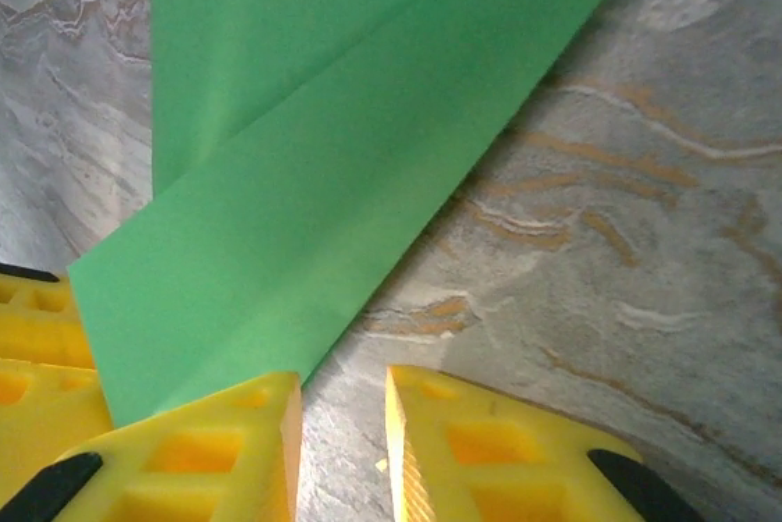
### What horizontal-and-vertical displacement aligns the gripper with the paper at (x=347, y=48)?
0.0 cm right; 5.5 cm up

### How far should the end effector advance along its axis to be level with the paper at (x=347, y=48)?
1.7 cm

